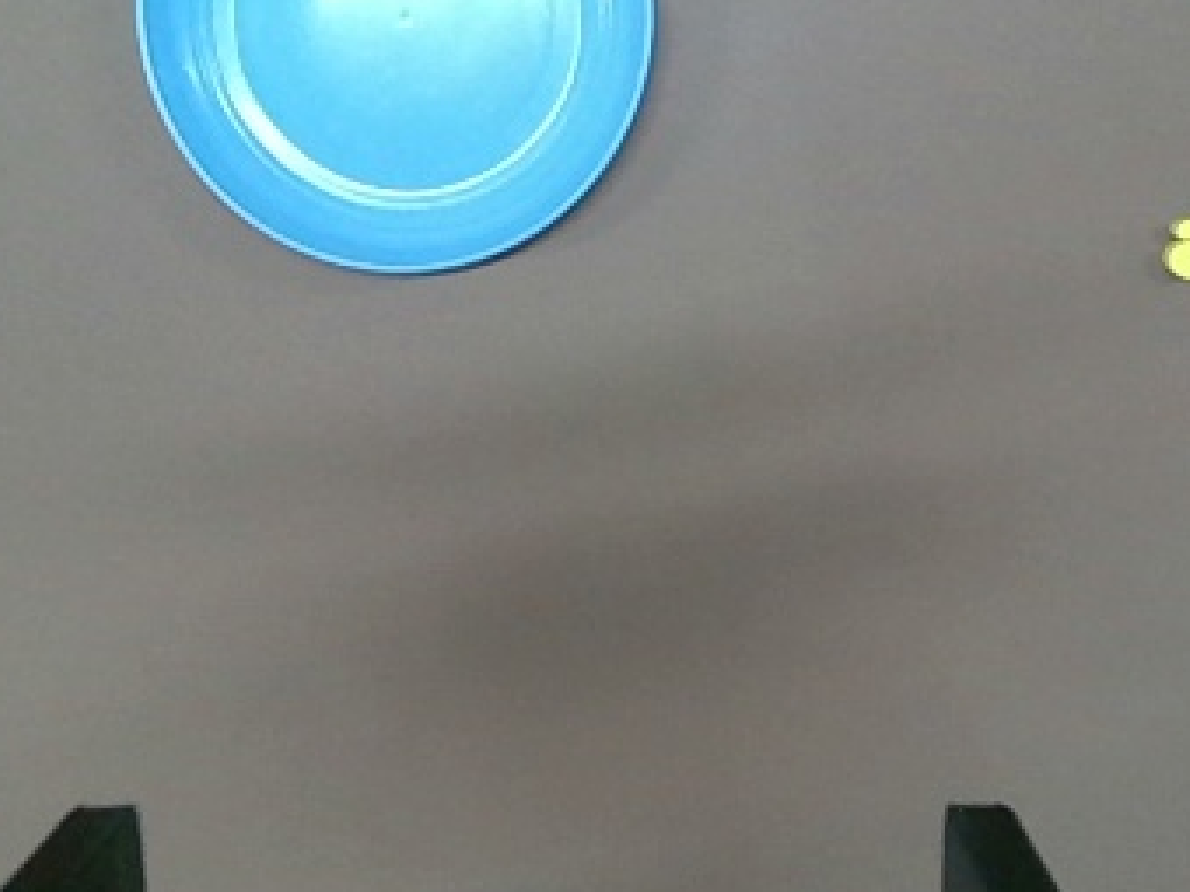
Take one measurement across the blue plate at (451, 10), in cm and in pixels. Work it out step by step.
Actual size ≈ 19.5 cm
Opposite edges: (141, 10), (652, 10)
Size in the image = 652 − 141 = 511 px
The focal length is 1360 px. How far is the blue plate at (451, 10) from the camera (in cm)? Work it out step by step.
Distance from the camera = focal length × actual size / size in the image = 1360 × 19.5 / 511 = 51.9 cm
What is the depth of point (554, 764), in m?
0.594
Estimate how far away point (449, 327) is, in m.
0.559
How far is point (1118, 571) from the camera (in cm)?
58.3
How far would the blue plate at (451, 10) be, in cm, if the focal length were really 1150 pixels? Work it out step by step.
Distance from the camera = focal length × actual size / size in the image = 1150 × 19.5 / 511 = 43.9 cm
